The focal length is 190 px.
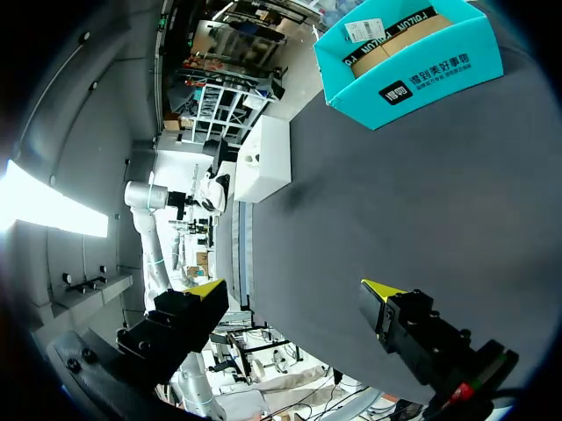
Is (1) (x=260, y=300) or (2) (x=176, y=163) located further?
(2) (x=176, y=163)

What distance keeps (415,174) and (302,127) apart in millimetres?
514

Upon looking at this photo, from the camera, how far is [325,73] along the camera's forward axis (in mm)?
338

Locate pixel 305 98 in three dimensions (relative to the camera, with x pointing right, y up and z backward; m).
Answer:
(0.151, 1.622, -2.179)

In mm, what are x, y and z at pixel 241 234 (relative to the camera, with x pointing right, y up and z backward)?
(-423, -150, -1421)

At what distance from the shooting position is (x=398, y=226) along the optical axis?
1.118 ft

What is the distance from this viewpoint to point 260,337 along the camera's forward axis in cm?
298.4

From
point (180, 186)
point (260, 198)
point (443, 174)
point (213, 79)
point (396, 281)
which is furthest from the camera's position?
point (180, 186)

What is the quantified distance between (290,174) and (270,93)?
302.9 centimetres

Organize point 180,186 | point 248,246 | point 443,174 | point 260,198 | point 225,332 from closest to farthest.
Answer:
point 443,174 < point 260,198 < point 248,246 < point 225,332 < point 180,186

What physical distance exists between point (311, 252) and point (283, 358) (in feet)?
8.494

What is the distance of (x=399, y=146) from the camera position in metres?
0.338

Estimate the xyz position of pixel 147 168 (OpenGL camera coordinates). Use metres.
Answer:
(-3.921, 1.261, -3.675)

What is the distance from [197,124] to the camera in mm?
3909

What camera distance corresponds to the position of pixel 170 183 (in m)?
4.074

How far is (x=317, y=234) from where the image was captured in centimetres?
57.3

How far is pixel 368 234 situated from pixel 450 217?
0.660 feet

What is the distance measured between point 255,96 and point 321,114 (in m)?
3.086

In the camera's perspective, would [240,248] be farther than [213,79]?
No

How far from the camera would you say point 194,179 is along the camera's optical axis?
3.785 metres

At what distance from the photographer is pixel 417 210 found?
304 mm

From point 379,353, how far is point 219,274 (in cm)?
237.2

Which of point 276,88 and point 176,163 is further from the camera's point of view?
point 176,163
